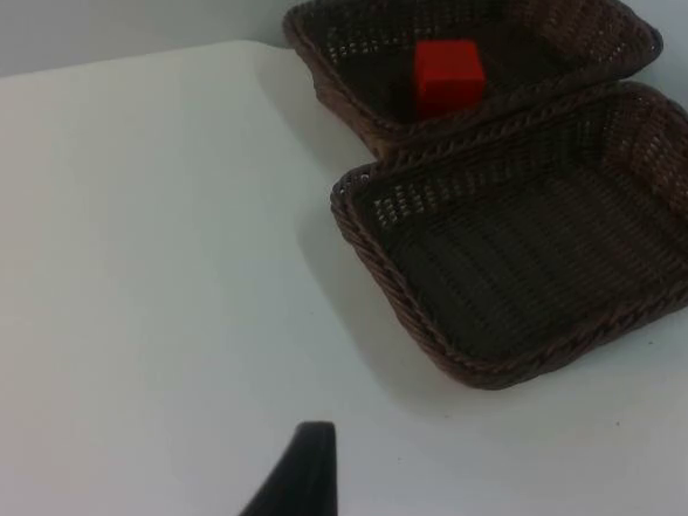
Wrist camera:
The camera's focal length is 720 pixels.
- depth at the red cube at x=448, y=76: 57 cm
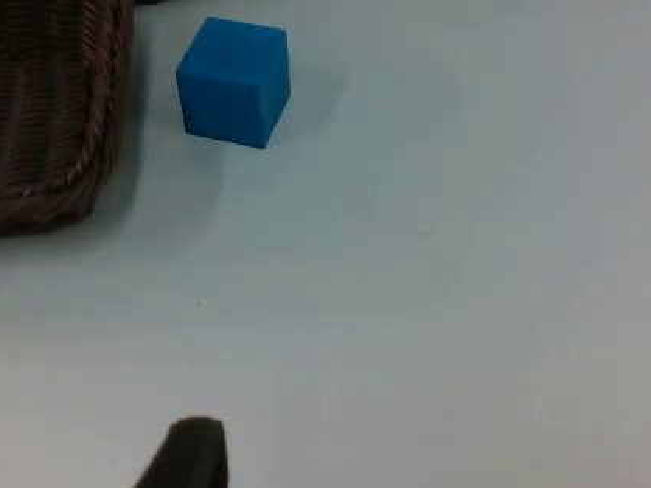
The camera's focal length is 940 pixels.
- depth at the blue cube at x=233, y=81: 50 cm
